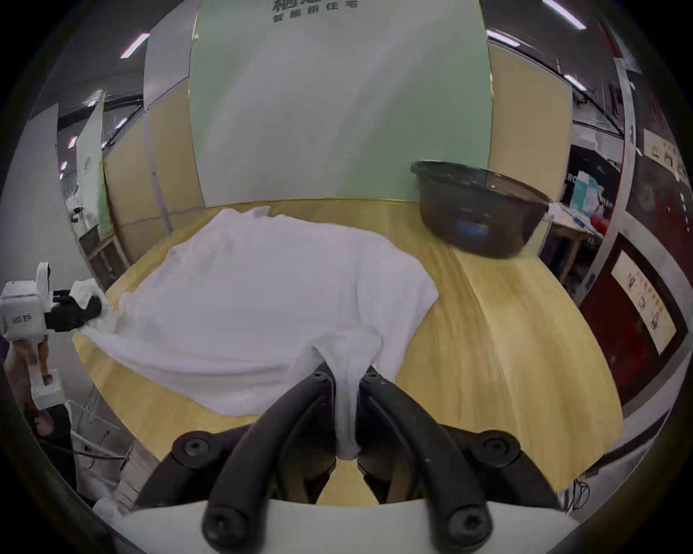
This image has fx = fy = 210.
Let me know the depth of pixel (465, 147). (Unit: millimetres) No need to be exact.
roughly 490 millimeters
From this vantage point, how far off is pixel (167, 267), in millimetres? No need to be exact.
roughly 365 millimeters
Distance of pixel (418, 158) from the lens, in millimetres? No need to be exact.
roughly 549 millimeters
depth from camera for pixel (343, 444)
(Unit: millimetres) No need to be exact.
roughly 78 millimeters
